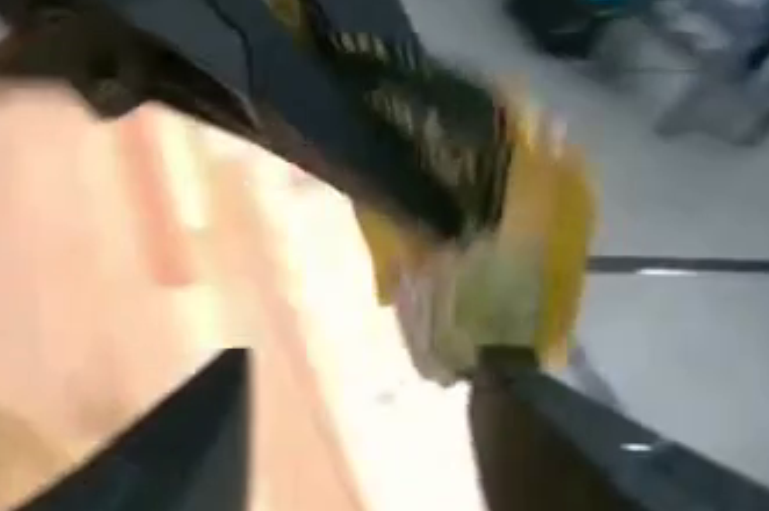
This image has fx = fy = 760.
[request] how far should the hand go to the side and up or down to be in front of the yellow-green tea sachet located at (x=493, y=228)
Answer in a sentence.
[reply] Shift it 1.6 cm right and 2.3 cm up.
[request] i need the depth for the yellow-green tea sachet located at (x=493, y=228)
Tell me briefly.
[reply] Roughly 10.5 cm from the viewpoint.
